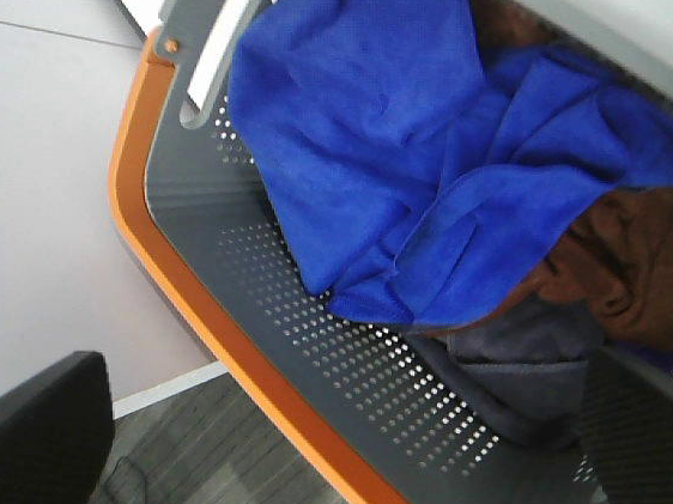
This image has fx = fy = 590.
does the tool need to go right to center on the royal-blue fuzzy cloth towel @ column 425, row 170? Yes
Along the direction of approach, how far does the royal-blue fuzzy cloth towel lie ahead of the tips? 0.308m
